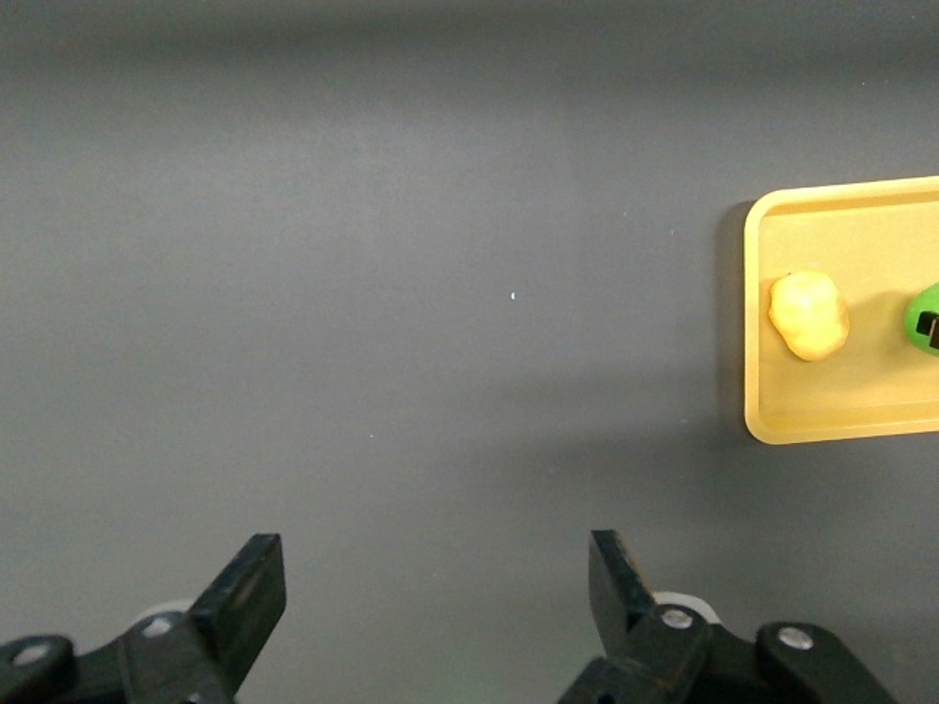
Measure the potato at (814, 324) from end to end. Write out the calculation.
Physical size ≈ 8.8 cm
Endpoints: (786, 276), (832, 353)
Size in pixels = sqrt((832 - 786)^2 + (353 - 276)^2) = 90 px
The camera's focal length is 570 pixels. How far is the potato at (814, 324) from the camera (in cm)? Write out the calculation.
Depth = focal length * physical size / size in pixels = 570 * 8.8 / 90 = 55.7 cm
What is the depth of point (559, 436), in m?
0.635
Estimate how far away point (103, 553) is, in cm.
66.2
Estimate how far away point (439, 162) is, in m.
0.581
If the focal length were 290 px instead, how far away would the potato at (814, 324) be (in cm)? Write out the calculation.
Depth = focal length * physical size / size in pixels = 290 * 8.8 / 90 = 28.4 cm
